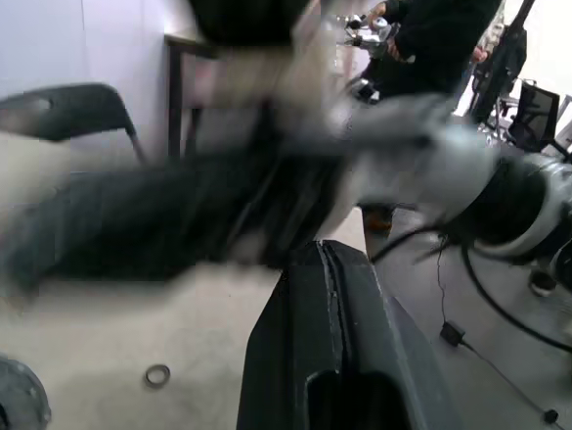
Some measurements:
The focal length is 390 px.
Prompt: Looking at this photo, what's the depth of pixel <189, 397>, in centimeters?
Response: 29.0 centimeters.

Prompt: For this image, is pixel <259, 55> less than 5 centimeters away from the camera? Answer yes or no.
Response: No.

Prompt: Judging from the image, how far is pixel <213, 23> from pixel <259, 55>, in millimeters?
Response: 15 millimeters.

